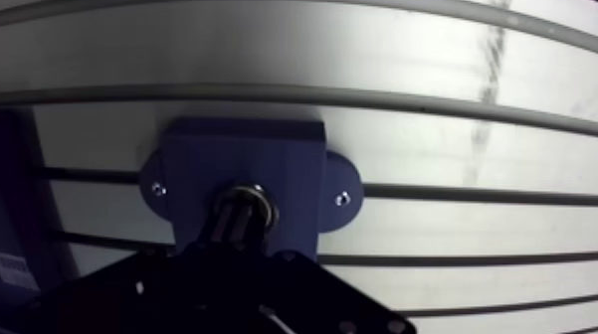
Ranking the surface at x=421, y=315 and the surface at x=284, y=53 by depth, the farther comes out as the surface at x=421, y=315.
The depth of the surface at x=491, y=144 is 7 in.
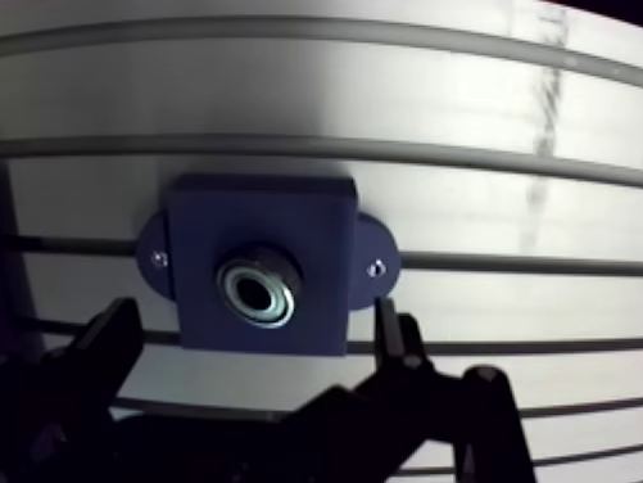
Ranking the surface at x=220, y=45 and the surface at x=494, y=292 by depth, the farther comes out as the surface at x=494, y=292.
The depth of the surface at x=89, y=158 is 8 in.
